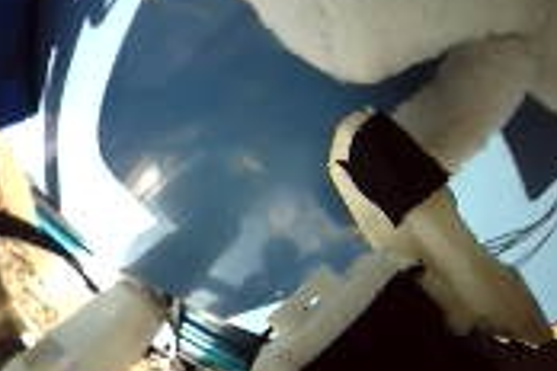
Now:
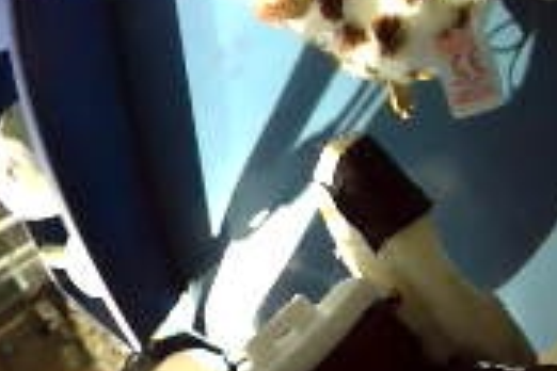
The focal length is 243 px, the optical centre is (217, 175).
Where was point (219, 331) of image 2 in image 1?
[65, 192]
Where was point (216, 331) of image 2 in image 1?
[63, 193]
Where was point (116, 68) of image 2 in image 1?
out of view
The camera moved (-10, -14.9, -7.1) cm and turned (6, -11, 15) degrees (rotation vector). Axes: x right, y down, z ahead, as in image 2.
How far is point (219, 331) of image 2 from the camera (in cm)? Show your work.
In image 1: (65, 192)
Lens distortion: too large to triangulate
Depth by eye ≈ 31.4 cm
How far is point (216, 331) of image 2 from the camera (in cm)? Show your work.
In image 1: (63, 193)
Lens distortion: too large to triangulate
Depth by eye ≈ 32.0 cm
